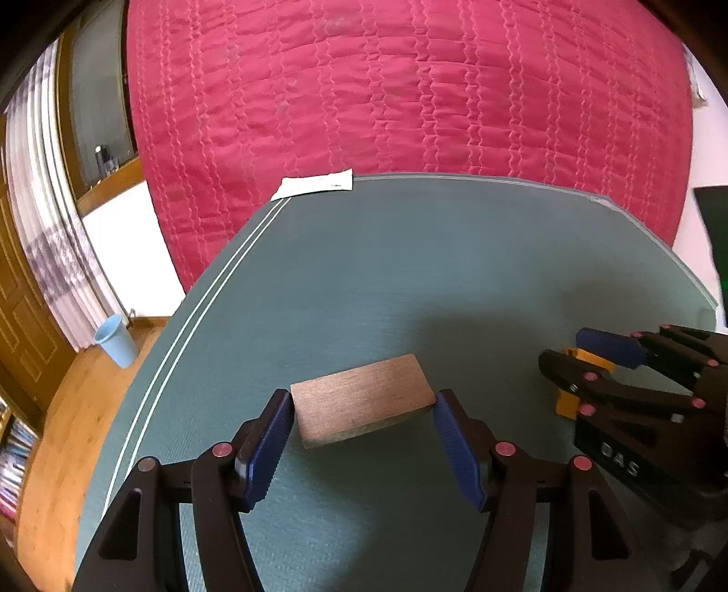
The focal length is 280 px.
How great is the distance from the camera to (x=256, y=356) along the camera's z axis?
0.622ft

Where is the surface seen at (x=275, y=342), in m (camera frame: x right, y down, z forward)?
(-0.066, 0.017, 0.198)

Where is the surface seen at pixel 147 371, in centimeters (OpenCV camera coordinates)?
(-18.6, 4.4, 18.2)

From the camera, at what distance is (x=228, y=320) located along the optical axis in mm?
222

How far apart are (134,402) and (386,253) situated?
27.1cm

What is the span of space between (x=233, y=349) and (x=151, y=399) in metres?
0.08

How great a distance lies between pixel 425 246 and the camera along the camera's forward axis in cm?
28.2

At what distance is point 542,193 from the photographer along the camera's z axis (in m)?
0.42

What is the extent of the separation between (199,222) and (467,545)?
807mm

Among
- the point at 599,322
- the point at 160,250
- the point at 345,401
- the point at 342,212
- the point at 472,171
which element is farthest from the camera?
the point at 160,250

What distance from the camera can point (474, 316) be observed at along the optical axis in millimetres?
202

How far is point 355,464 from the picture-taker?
0.426 ft

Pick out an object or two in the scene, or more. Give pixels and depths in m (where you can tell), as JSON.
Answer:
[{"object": "white paper sheet", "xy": [314, 187], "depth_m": 0.462}, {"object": "green table", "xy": [364, 273], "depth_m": 0.253}, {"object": "orange block", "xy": [567, 403], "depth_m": 0.127}, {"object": "brown wooden block", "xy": [362, 405], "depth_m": 0.113}, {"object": "blue cup", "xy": [114, 339]}, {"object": "red quilted cloth", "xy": [410, 91], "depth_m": 0.420}]

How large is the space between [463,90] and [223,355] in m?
0.62

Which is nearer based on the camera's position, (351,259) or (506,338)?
(506,338)

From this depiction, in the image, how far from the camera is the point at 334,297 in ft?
0.76

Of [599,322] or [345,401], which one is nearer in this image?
[345,401]

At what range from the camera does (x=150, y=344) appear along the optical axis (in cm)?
127.7
